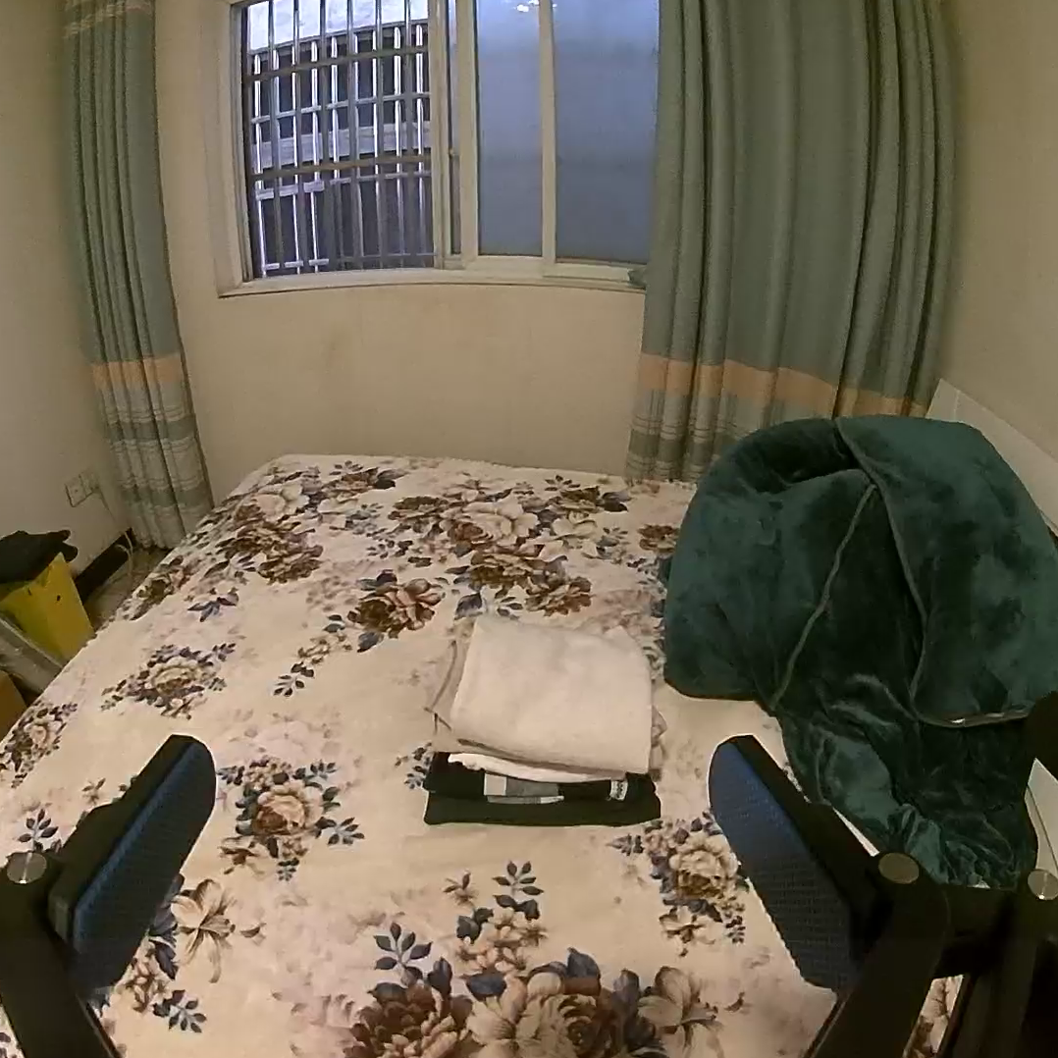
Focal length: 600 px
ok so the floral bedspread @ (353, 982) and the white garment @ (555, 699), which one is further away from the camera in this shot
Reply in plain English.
The white garment sits farther back.
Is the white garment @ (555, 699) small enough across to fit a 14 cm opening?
no
